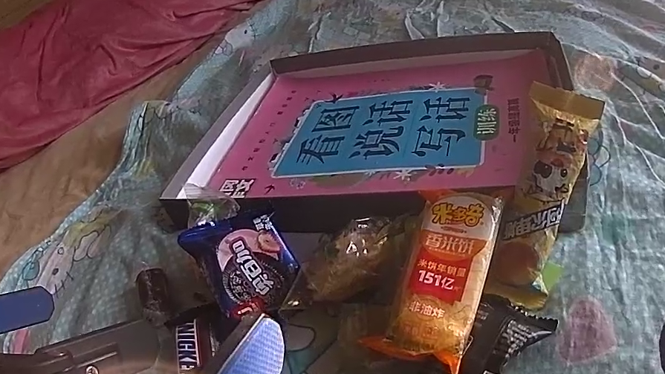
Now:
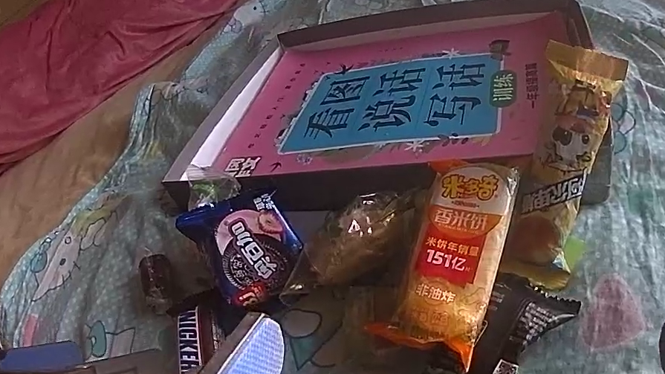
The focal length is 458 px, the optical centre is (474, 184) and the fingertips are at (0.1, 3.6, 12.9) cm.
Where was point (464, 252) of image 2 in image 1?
[452, 273]
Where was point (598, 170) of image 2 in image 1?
[574, 201]
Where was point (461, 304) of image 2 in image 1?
[449, 320]
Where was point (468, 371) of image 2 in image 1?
out of view
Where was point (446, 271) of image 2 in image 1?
[436, 289]
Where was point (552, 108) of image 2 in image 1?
[534, 143]
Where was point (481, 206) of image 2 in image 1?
[467, 232]
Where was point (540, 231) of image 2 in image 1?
[521, 256]
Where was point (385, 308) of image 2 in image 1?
[378, 324]
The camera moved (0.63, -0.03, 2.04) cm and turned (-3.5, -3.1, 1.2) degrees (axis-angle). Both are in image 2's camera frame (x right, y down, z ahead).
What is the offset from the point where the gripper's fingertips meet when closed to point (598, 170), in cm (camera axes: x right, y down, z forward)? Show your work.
In image 1: (574, 201)
Lens distortion: small
Corrected for the turn = (574, 201) rotated by (3.5, 3.1, -1.2) degrees = (600, 171)
Disparity in x = 600 - 598 = 2 px, too small to triangulate
Estimated depth ≈ 23.5 cm
Right of the camera = (x - centre x) * depth / focal length = (598 - 474) * 23.5 / 458 = 6.4 cm
Down from the camera = (y - centre y) * depth / focal length = (170 - 184) * 23.5 / 458 = -0.7 cm
From the fingertips = (right, down, depth) - fingertips = (6.4, -0.7, 23.5) - (0.1, 3.6, 12.9) = (6.3, -4.3, 10.6) cm
Between the fingers? no
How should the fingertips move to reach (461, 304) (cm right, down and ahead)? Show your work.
In image 1: (449, 320)
Lens distortion: small
Corrected for the turn = (449, 320) rotated by (3.5, 3.1, -1.2) degrees = (477, 290)
Disparity in x = 477 - 461 = 16 px
Pixels from centre = 477 - 474 = 3 px
Depth = (focal length * move right - pixels from centre * move ahead) / disparity = (458 * 0.63 - 3 * 2.04) / 16 = (288.54 - 6.12) / 16 = 282.42 / 16 = 17.7 cm
Right of the camera = (x - centre x) * depth / focal length = (461 - 474) * 17.7 / 458 = -0.5 cm
Down from the camera = (y - centre y) * depth / focal length = (304 - 184) * 17.7 / 458 = 4.6 cm
From the fingertips = (right, down, depth) - fingertips = (-0.5, 4.6, 17.7) - (0.1, 3.6, 12.9) = (-0.6, 1.0, 4.8) cm
Between the fingers? no
